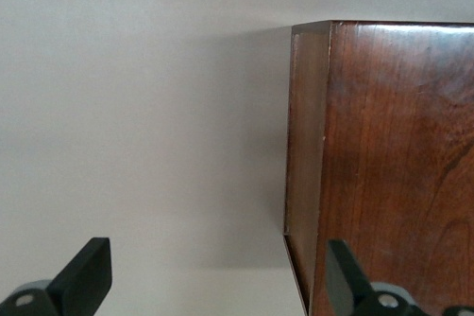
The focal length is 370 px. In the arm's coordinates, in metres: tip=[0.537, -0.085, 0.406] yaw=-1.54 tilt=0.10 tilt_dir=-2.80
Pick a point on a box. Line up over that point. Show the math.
Box: pixel (417, 173)
Spot straight below the gripper: (225, 110)
Offset right in the picture: about 0.199 m
Offset up in the picture: about -0.037 m
Picture right, in the arm's axes = (cos(yaw), sin(yaw)) = (cos(-1.54), sin(-1.54)) = (0.031, -1.000)
Picture up, in the arm's axes = (-sin(yaw), cos(yaw)) = (1.000, 0.031)
Move = offset right * picture right + offset up * picture up = 0.199 * (0.031, -1.000) + (-0.037) * (1.000, 0.031) = (-0.031, -0.200) m
New position = tip + move = (0.537, -0.085) + (-0.031, -0.200) = (0.506, -0.285) m
Length of the move = sqrt((-0.031)^2 + (-0.200)^2) = 0.202 m
Lined up to begin with (within 0.02 m)? 0.202 >= 0.02, so no
